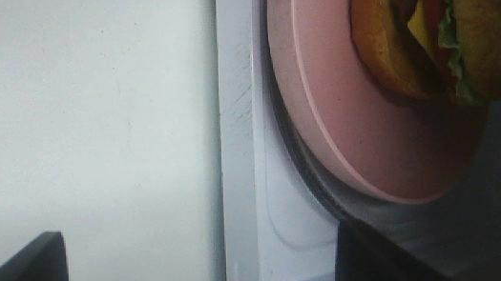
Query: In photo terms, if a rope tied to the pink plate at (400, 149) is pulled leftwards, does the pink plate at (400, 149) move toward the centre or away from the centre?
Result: toward the centre
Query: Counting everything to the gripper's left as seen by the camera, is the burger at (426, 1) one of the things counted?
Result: no
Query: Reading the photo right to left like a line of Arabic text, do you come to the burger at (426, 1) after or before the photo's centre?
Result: before
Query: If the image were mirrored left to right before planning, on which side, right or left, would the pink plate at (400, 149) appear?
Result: left
